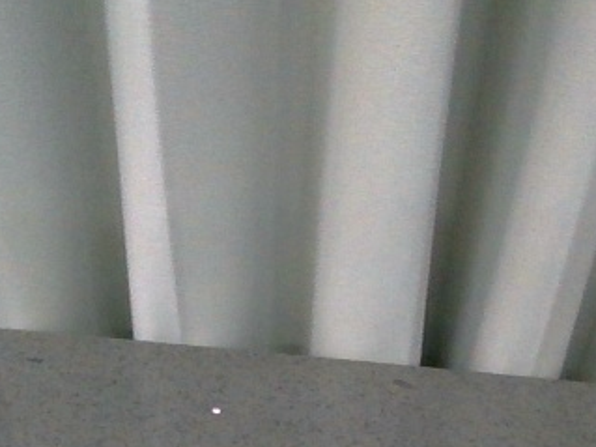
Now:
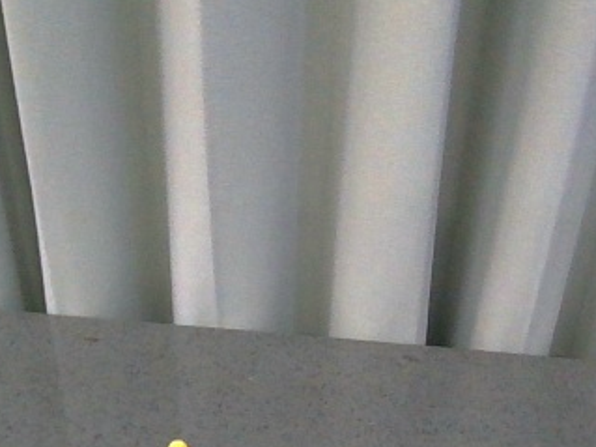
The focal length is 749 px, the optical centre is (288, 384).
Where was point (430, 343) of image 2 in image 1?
[425, 362]
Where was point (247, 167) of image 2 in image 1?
[211, 162]
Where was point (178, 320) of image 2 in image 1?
[137, 334]
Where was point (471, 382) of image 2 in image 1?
[472, 413]
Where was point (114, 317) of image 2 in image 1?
[64, 329]
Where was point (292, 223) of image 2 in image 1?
[265, 226]
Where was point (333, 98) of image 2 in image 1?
[312, 80]
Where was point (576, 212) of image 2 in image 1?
out of view
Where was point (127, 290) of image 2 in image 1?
[80, 300]
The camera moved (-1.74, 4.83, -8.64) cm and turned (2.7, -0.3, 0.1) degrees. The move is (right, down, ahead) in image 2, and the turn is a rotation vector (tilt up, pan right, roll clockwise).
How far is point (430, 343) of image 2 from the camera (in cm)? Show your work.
Same point in image 1: (425, 362)
Lens distortion: small
Without the rotation = (425, 362) rotated by (-2.7, 0.3, -0.1) degrees = (429, 397)
Shift in y = 397 - 343 = 54 px
Pixels from centre = 397 - 384 = 13 px
Depth = (focal length × move down - pixels from centre × move ahead) / shift = (749 × 4.83 - 13 × (-8.64)) / 54 = (3617.67 - (-112.32)) / 54 = 3729.99 / 54 = 69.1 cm
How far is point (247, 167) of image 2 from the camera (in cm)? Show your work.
Same point in image 1: (211, 162)
Lens distortion: small
Without the rotation = (211, 162) rotated by (-2.7, 0.3, -0.1) degrees = (216, 200)
Shift in y = 200 - 167 = 33 px
Pixels from centre = 200 - 384 = -184 px
Depth = (focal length × move down - pixels from centre × move ahead) / shift = (749 × 4.83 - (-184) × (-8.64)) / 33 = (3617.67 - 1589.76) / 33 = 2027.91 / 33 = 61.5 cm
